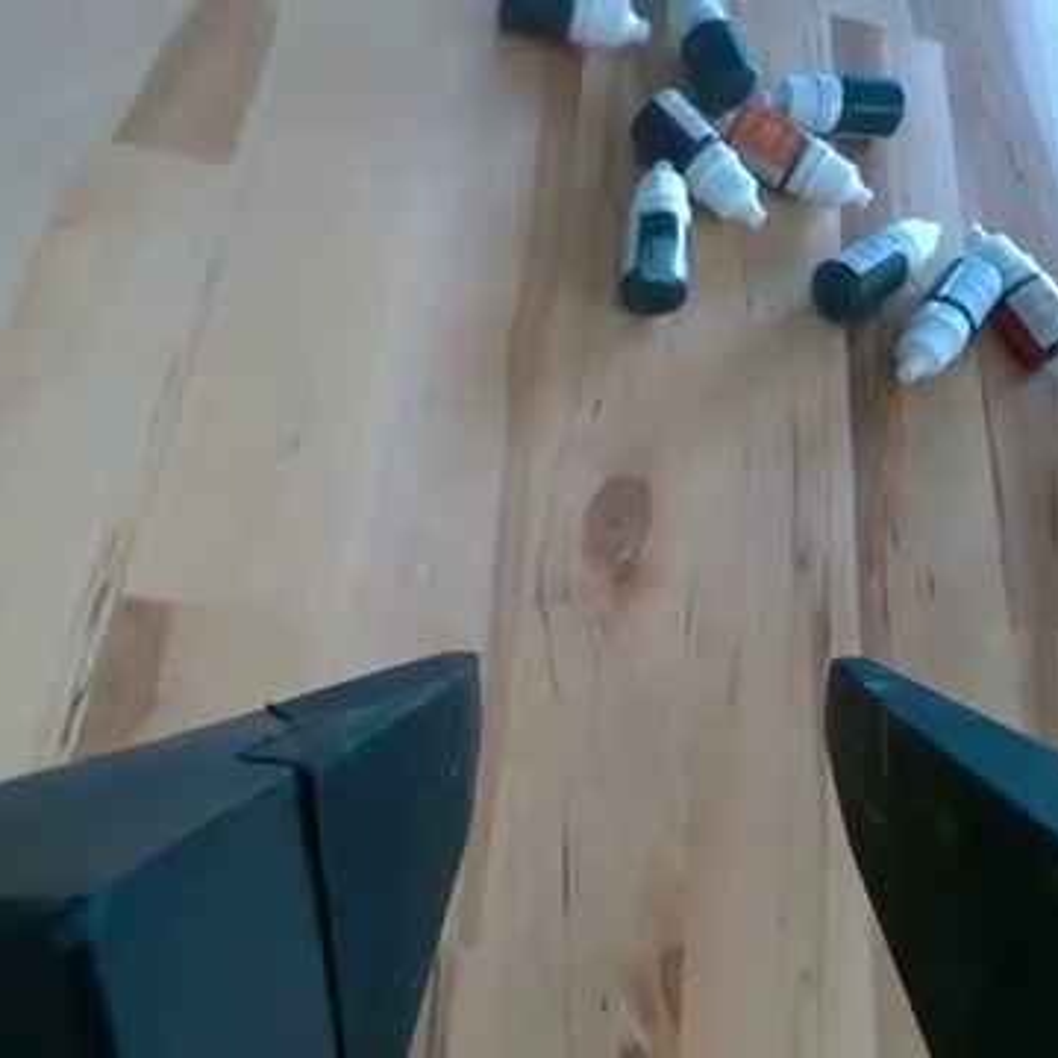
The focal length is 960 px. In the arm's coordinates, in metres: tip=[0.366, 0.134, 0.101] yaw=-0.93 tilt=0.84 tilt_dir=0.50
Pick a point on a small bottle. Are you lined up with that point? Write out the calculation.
Small bottle: at (671, 133)
Where the gripper would land if it went straight down: (542, 843)
Gap right in the image ≈ 0.030 m
Gap up in the image ≈ 0.198 m
Image right, in the arm's axes = (cos(yaw), sin(yaw)) = (cos(-0.93), sin(-0.93)) = (0.598, -0.802)
Image up, in the arm's axes = (-sin(yaw), cos(yaw)) = (0.802, 0.598)
Move = gap right · image right + gap up · image up = 0.030 · (0.598, -0.802) + 0.198 · (0.802, 0.598) = (0.177, 0.094) m
Target = tip + move = (0.366, 0.134) + (0.177, 0.094) = (0.543, 0.228) m
Length of the move = √(0.177² + 0.094²) = 0.200 m
Lined up (within 0.02 m)? 0.200 ≥ 0.02, so no
